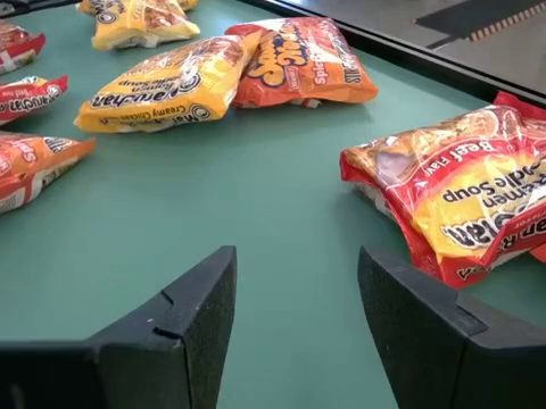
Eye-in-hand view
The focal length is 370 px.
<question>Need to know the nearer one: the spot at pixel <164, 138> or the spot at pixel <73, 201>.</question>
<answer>spot at pixel <73, 201></answer>
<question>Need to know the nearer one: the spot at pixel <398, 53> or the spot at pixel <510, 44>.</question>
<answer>spot at pixel <398, 53></answer>
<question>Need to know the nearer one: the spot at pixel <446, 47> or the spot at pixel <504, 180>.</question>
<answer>spot at pixel <504, 180></answer>
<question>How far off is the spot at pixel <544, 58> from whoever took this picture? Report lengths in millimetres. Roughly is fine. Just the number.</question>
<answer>2229</answer>
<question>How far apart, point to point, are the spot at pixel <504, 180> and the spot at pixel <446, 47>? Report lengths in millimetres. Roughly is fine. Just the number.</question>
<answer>2691</answer>
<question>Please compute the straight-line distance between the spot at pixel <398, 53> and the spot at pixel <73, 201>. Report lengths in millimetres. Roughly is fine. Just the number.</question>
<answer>319</answer>
